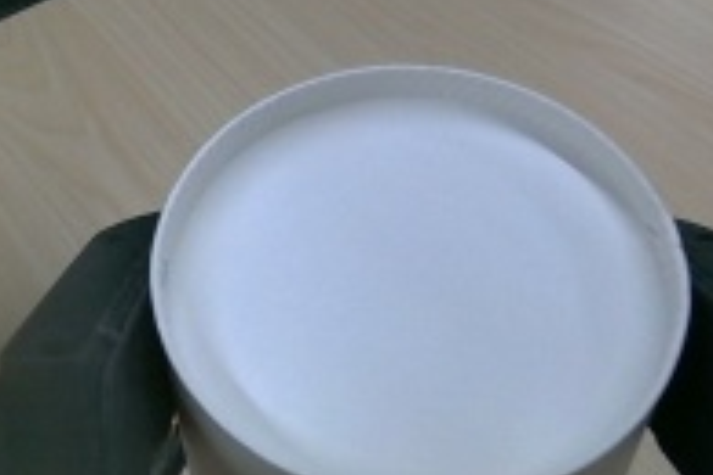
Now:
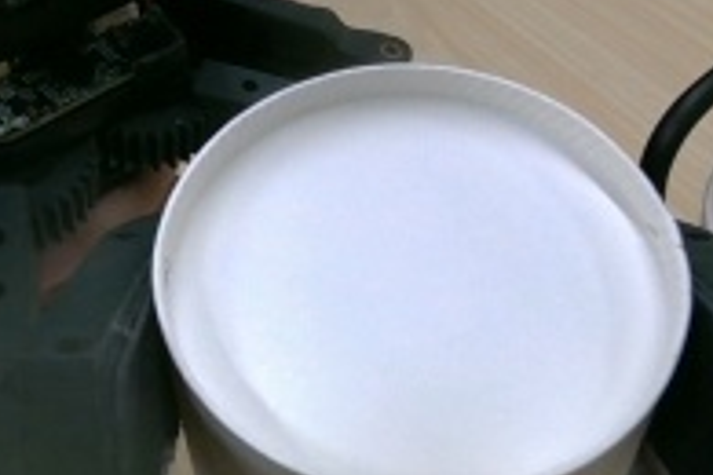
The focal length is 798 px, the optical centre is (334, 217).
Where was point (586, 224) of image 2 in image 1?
moved
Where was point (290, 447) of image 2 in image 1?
moved
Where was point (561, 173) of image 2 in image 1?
moved
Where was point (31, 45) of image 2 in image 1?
out of view
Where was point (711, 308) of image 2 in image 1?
on the gripper
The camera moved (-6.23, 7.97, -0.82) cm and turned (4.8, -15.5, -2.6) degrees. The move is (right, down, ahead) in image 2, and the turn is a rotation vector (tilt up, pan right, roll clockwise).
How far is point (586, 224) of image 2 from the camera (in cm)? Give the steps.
Match in image 1: it moved, so can't triangulate
Estimated depth ≈ 8.5 cm
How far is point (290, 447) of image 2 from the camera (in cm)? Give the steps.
Match in image 1: it moved, so can't triangulate
Estimated depth ≈ 7.2 cm
